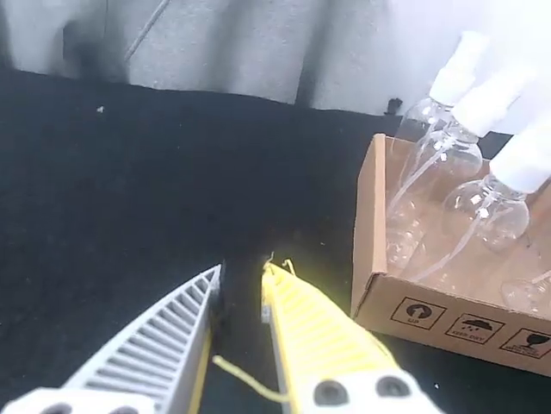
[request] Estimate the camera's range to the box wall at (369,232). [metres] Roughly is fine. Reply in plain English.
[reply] Estimated at 0.24 m.
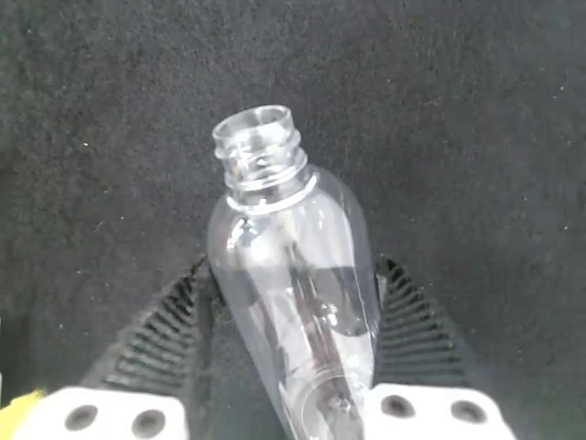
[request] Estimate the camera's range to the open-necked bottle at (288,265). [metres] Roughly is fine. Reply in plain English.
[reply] Estimated at 0.11 m.
